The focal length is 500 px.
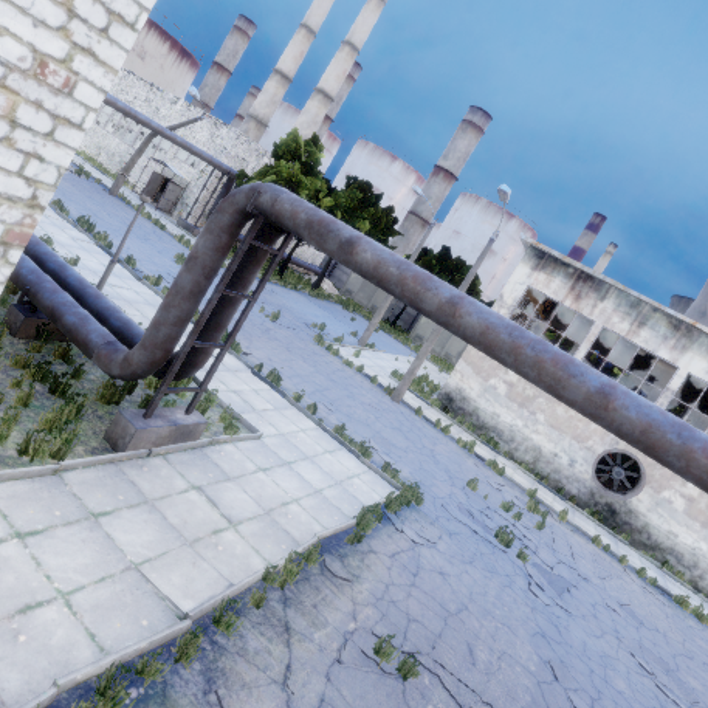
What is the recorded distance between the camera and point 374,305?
49464 mm

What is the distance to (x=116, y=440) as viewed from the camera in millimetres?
9073

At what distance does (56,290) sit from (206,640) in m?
7.45

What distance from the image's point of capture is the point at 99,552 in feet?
23.2

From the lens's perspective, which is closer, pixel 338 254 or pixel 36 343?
pixel 338 254

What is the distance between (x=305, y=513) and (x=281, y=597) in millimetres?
2519

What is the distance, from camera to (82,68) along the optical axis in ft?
17.5

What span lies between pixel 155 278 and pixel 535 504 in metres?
16.5

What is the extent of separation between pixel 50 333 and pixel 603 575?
17.5 m

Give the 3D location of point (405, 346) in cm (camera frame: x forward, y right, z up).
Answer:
(4170, 444, 84)

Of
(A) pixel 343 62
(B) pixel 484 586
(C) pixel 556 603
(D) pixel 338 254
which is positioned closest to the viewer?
(D) pixel 338 254

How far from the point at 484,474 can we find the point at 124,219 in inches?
888

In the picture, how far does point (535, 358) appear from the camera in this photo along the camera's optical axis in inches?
245

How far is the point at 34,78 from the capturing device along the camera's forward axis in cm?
508

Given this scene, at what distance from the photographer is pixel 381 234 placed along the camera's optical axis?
4212 cm

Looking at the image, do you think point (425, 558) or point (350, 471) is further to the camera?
point (350, 471)

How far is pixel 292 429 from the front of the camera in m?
13.9

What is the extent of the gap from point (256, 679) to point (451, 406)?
20692 mm

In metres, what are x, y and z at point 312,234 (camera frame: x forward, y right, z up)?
(7.76, -0.64, 1.92)

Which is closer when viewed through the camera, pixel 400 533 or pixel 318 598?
pixel 318 598

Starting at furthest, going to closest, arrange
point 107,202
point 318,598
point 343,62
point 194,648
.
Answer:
point 343,62 → point 107,202 → point 318,598 → point 194,648

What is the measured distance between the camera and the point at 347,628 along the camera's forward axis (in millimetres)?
8240

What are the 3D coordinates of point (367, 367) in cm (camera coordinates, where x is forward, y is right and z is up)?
(2634, 83, -60)
